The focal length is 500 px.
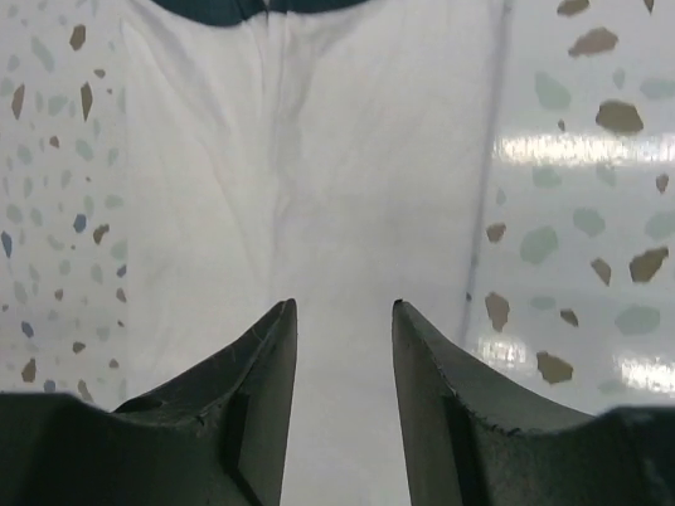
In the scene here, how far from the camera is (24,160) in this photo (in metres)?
0.394

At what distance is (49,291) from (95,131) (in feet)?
0.447

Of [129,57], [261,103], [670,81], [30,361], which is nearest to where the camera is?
[670,81]

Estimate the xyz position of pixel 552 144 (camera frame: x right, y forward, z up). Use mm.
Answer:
(106, 242, 54)

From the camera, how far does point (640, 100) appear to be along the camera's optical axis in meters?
0.225

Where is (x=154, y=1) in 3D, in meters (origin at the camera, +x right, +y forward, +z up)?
(-0.119, 0.323, 0.164)

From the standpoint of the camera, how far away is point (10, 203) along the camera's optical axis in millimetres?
406

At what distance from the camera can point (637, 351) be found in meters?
0.237

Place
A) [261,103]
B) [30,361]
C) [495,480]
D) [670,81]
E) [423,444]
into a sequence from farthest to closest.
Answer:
[30,361] → [261,103] → [670,81] → [423,444] → [495,480]

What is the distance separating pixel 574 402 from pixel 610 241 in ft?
0.277

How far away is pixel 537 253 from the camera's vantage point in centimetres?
25.0

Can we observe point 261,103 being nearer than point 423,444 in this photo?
No

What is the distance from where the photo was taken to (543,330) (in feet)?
0.831

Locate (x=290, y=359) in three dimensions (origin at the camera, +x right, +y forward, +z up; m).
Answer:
(-0.012, 0.132, -0.028)

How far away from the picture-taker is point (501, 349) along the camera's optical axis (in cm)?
26.2

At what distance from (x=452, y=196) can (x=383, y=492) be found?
0.183 m

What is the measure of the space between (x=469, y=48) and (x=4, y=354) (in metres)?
0.443

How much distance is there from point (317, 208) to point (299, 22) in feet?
0.357

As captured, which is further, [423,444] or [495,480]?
[423,444]

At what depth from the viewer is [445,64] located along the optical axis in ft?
0.848

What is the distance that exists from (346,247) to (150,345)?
0.567 feet

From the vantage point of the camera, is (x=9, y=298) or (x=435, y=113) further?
(x=9, y=298)

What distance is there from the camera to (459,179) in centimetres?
26.2
